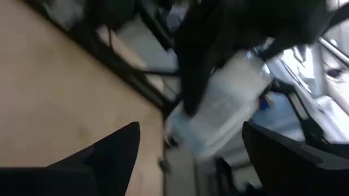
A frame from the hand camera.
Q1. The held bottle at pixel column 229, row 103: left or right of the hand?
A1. Right.

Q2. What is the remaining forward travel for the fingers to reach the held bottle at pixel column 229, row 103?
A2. 2.0 inches.

